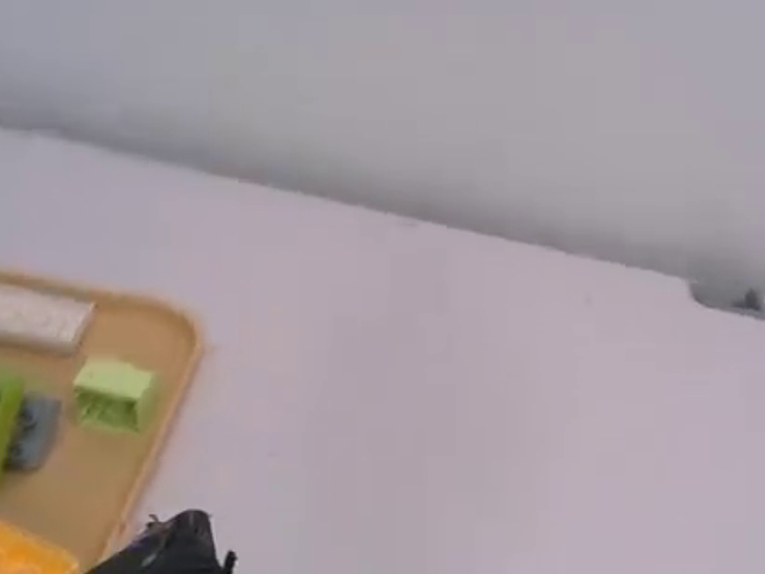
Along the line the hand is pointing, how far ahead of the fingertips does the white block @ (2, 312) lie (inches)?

10.6

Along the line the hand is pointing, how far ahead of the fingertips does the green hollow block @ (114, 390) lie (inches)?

8.5

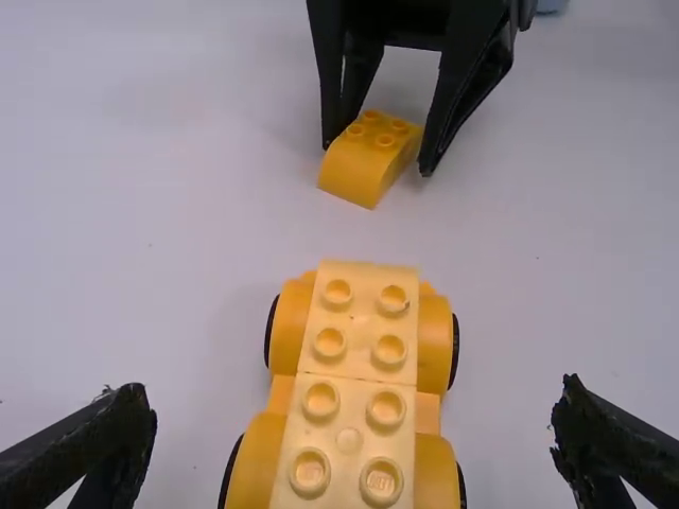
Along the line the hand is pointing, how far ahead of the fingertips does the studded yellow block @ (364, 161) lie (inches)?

5.0

